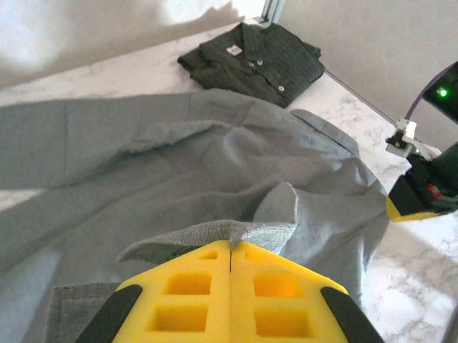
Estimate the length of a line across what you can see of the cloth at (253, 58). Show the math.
Actual size ≈ 27.1 cm
Edges: (199, 46), (321, 75)
Apparent size = √((321 - 199)² + (75 - 46)²) = 125 px
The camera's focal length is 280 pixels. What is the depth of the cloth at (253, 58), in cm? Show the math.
Depth = focal length × actual size / apparent size = 280 × 27.1 / 125 = 60.7 cm
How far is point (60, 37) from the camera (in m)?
0.469
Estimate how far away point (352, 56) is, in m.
0.707
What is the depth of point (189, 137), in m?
0.432
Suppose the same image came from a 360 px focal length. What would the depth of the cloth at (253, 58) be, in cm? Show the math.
Depth = focal length × actual size / apparent size = 360 × 27.1 / 125 = 78.0 cm
